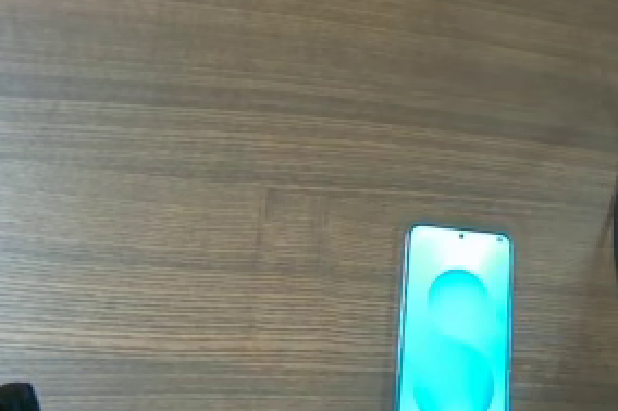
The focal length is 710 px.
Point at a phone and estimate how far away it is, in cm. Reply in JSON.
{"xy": [458, 277], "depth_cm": 43.6}
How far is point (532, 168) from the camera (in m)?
0.478
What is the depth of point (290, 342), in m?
0.407
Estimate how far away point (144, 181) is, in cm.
40.4
